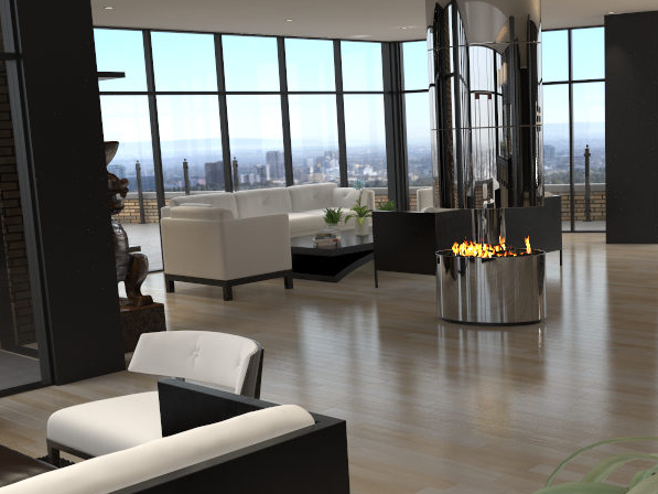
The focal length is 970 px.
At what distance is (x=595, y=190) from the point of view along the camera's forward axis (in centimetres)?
1305

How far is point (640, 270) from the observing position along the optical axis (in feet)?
31.4

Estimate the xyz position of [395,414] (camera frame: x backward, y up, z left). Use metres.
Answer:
(-5.16, -0.89, -0.35)

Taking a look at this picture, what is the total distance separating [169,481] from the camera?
218 centimetres

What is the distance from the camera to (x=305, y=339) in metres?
7.23

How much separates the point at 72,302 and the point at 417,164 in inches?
334

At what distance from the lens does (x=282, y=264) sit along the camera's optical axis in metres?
9.56

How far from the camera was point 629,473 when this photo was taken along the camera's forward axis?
13.3 ft

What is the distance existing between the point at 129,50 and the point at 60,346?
5.69 meters

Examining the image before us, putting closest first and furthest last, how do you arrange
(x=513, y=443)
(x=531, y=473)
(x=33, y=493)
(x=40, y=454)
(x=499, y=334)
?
(x=33, y=493), (x=531, y=473), (x=513, y=443), (x=40, y=454), (x=499, y=334)

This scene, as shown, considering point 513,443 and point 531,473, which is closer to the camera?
point 531,473

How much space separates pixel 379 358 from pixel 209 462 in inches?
166

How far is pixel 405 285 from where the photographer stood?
949cm

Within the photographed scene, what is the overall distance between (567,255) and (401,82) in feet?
13.9

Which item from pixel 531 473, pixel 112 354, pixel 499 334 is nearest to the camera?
pixel 531 473

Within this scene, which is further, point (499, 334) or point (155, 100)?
point (155, 100)

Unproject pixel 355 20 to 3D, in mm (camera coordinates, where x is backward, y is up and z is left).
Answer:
(-11177, 2555, -309)

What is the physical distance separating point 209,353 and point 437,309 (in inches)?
164

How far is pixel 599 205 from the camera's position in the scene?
13.1 meters

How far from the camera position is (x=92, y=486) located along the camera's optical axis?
83.1 inches

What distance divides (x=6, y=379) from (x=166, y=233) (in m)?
3.72

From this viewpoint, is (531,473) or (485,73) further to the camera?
(485,73)

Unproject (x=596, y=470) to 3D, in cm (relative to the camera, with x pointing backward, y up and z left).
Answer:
(-70, -17, -20)
